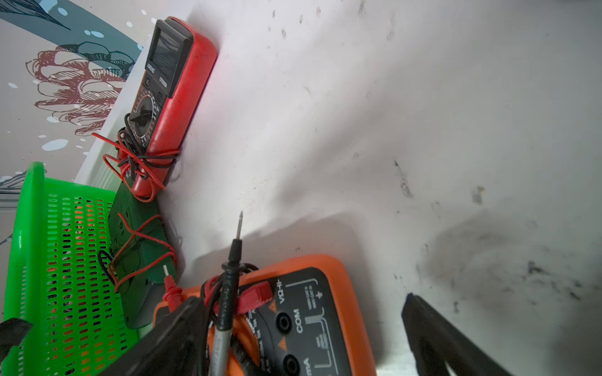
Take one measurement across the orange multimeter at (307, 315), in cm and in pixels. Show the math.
True size ≈ 7.0 cm
Edge pixels: (244, 315), (361, 315)
Size in pixels = 361 - 244 = 117 px
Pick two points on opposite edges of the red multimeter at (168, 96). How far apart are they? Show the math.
True size ≈ 18.6 cm
Edge pixels: (137, 197), (190, 26)
Size in pixels = sqrt((190 - 137)^2 + (197 - 26)^2) = 179 px
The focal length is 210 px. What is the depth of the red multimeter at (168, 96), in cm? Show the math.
Depth = focal length * true size / size in pixels = 210 * 18.6 / 179 = 21.8 cm
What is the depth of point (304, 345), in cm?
11.0
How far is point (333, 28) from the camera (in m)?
0.15
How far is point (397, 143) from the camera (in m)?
0.12
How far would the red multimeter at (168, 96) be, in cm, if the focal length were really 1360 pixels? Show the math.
Depth = focal length * true size / size in pixels = 1360 * 18.6 / 179 = 141.3 cm
